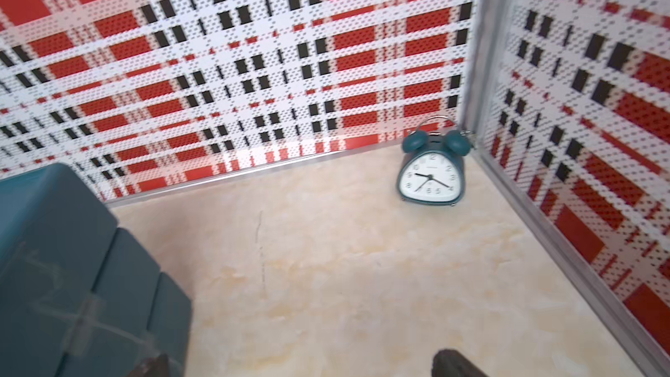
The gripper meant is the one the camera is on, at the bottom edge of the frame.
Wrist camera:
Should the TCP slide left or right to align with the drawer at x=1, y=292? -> left
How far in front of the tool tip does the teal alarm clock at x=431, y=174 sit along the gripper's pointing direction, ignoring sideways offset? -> about 30.4 centimetres
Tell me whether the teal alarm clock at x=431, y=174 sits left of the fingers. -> no
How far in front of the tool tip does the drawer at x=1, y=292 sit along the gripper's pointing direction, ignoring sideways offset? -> about 6.3 centimetres
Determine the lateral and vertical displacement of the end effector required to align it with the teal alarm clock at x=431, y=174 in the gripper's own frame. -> right: 17.8 centimetres; down: 3.9 centimetres
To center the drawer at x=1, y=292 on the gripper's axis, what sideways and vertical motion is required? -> left: 17.2 centimetres; down: 2.3 centimetres
